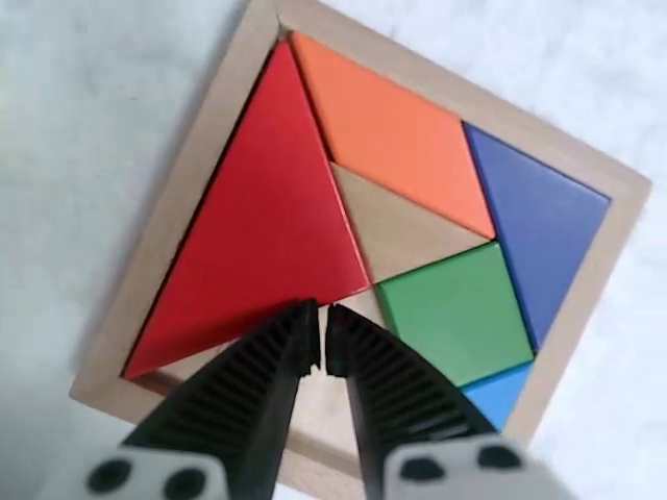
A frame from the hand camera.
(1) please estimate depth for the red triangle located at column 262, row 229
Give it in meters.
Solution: 0.124 meters
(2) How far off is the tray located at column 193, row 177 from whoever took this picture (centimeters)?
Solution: 12.3 centimeters
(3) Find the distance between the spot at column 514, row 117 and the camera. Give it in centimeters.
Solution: 12.7 centimeters
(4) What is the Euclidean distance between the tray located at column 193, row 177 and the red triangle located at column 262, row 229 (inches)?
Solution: 0.9 inches
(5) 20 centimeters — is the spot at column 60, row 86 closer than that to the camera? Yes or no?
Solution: yes
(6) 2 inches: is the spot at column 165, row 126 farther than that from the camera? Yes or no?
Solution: yes
